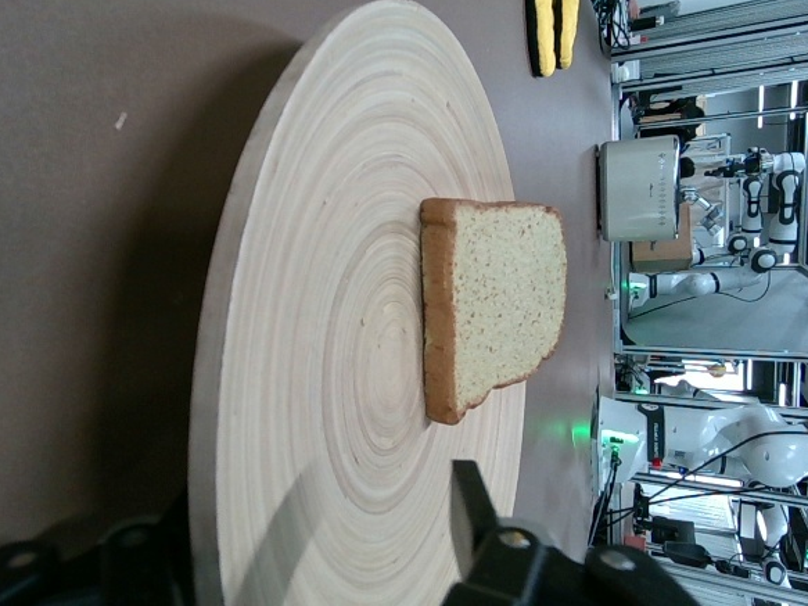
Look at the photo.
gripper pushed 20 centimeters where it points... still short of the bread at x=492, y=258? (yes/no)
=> No.
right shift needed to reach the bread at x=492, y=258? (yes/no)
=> Yes.
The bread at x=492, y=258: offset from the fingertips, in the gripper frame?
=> Right by 7.4 centimeters / up by 6.2 centimeters / forward by 13.4 centimeters.
